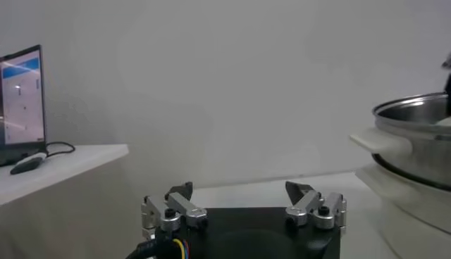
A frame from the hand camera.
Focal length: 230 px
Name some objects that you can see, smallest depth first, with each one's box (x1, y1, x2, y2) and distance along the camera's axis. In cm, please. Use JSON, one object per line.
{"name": "white steamer pot", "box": [356, 164, 451, 233], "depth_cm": 27.0}
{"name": "white steamer pot", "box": [350, 93, 451, 191], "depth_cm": 27.5}
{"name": "white steamer pot", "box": [381, 201, 451, 259], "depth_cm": 30.8}
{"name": "black computer mouse", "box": [10, 153, 47, 175], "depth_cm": 40.5}

